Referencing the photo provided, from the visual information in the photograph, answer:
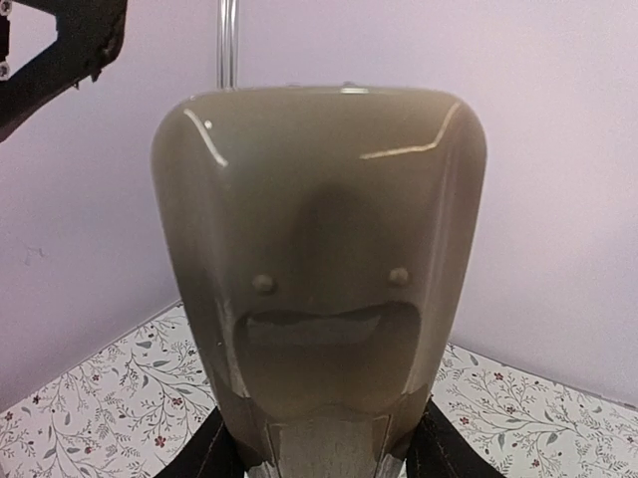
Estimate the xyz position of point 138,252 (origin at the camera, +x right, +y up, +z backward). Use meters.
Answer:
(-0.363, -0.032, -0.610)

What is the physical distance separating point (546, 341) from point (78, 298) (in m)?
0.849

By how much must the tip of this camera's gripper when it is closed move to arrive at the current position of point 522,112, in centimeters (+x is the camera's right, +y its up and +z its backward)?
(28.7, 23.0, -30.9)

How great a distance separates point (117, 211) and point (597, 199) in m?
0.791

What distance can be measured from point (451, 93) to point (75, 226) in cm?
64.5

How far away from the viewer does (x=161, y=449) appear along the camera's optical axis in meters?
0.372

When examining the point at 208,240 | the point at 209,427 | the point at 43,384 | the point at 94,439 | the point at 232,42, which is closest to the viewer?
the point at 208,240

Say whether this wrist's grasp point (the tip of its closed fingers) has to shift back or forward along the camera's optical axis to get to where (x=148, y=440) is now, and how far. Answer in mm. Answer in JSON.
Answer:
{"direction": "forward", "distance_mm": 286}

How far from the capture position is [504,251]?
490mm

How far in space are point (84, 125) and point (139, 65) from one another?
0.472 ft

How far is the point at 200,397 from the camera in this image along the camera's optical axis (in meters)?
0.463

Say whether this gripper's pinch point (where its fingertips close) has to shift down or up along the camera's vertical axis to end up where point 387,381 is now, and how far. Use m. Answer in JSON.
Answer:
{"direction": "up", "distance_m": 0.027}

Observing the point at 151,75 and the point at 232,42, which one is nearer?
the point at 151,75

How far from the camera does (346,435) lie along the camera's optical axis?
6.1 centimetres

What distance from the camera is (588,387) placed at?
18.22 inches

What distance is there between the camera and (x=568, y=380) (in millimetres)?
484

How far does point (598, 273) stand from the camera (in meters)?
0.406

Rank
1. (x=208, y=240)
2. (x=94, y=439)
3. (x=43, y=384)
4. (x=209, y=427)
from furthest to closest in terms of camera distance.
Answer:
(x=43, y=384), (x=94, y=439), (x=209, y=427), (x=208, y=240)

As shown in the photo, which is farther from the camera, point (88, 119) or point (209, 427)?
point (88, 119)

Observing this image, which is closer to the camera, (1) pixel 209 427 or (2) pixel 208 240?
(2) pixel 208 240

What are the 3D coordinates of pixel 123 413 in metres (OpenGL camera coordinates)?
(-0.301, -0.271, -0.409)

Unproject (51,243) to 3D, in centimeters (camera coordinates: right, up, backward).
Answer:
(-44.8, -1.2, -44.3)

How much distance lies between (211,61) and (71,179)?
36.7cm

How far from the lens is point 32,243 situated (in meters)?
0.412

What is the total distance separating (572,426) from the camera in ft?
1.296

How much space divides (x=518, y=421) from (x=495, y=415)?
4.2 centimetres

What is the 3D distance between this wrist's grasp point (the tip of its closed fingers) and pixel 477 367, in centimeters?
55.4
